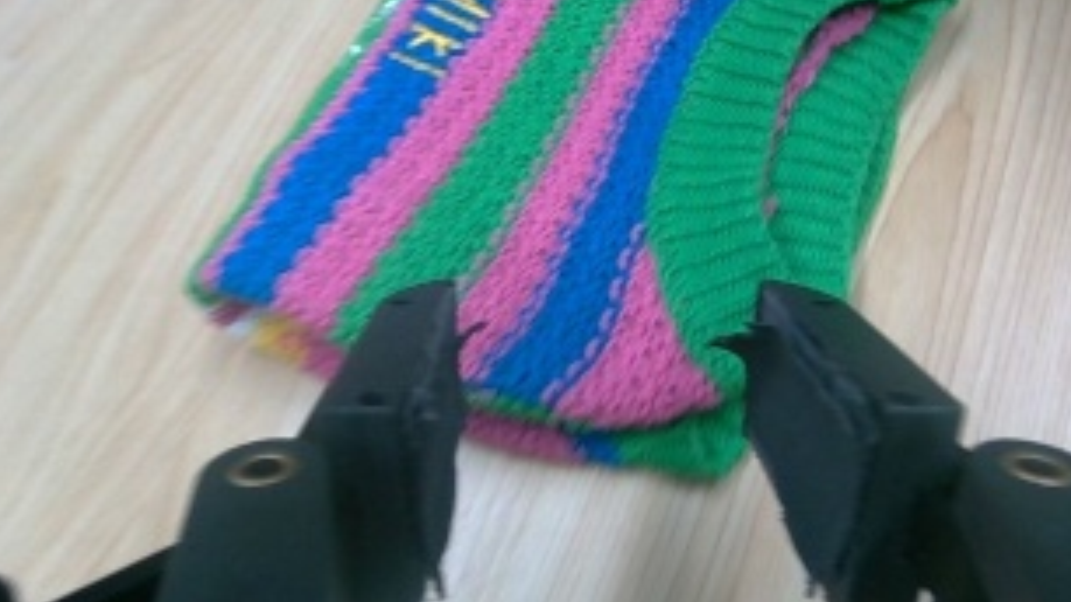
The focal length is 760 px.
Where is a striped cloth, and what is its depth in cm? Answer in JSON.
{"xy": [593, 138], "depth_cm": 16.2}
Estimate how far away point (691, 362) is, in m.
0.14
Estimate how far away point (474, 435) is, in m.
0.15
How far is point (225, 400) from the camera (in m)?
0.18
